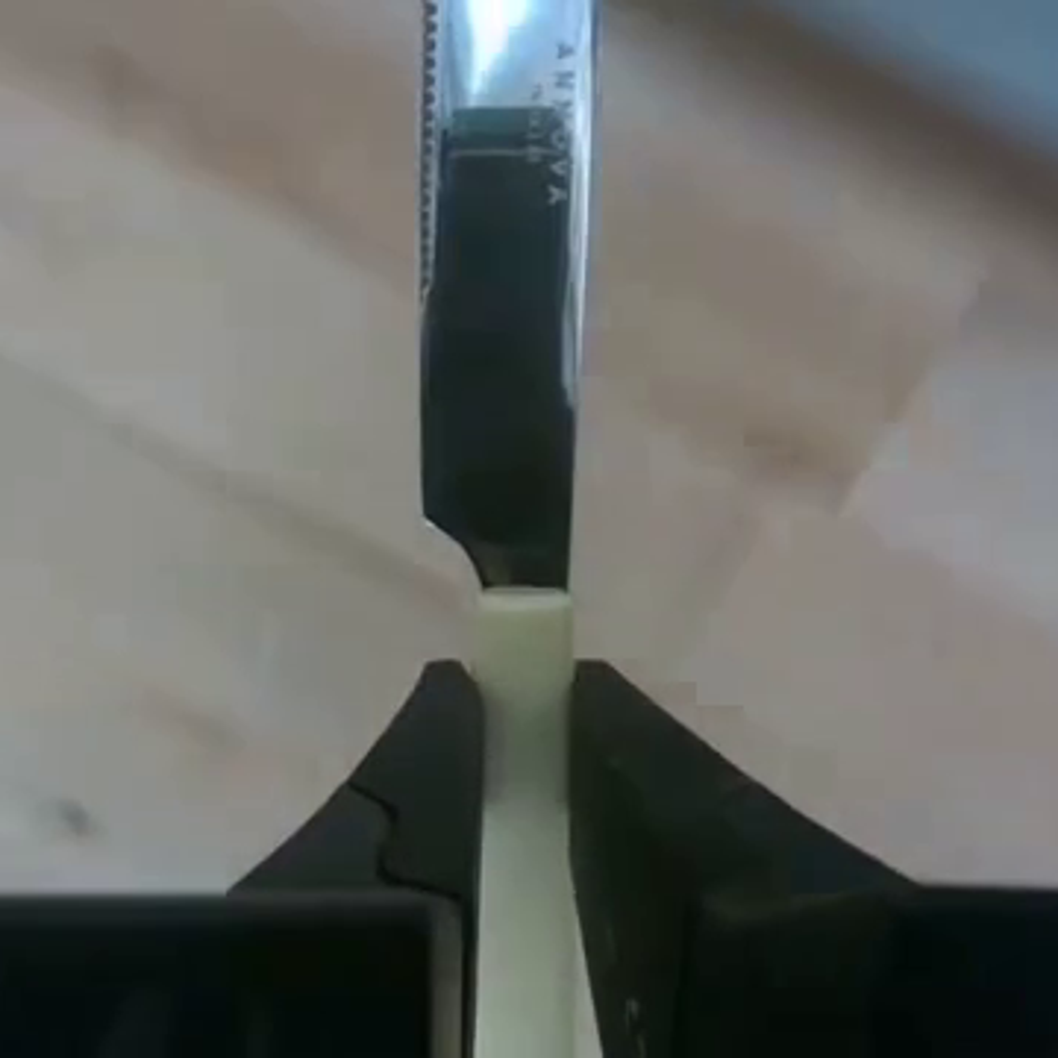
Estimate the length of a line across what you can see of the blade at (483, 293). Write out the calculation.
Physical size ≈ 1.5 cm
Opposite edges: (420, 292), (582, 296)
Size in pixels = √((582 − 420)² + (296 − 292)²) = 162 px
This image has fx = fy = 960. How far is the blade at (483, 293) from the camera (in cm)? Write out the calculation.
Distance = focal length × physical size ÷ size in pixels = 960 × 1.5 ÷ 162 = 8.9 cm
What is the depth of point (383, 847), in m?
0.06
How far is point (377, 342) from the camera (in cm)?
15.7
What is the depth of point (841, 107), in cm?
14.3
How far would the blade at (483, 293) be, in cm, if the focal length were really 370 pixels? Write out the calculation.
Distance = focal length × physical size ÷ size in pixels = 370 × 1.5 ÷ 162 = 3.4 cm
